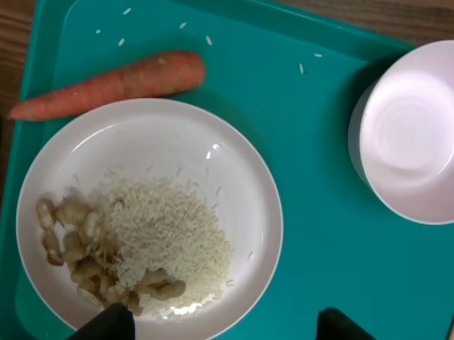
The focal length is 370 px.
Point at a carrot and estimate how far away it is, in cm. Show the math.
Location: (168, 74)
Edge pixels: (11, 112), (203, 64)
Apparent size = sqrt((203 - 11)^2 + (112 - 64)^2) = 198 px
Actual size: about 12.5 cm
Distance from the camera = focal length * actual size / apparent size = 370 * 12.5 / 198 = 23.4 cm
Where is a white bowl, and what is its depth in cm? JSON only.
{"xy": [439, 129], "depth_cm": 28.5}
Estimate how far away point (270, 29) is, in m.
0.26
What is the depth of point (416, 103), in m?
0.28
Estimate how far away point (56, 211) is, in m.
0.26
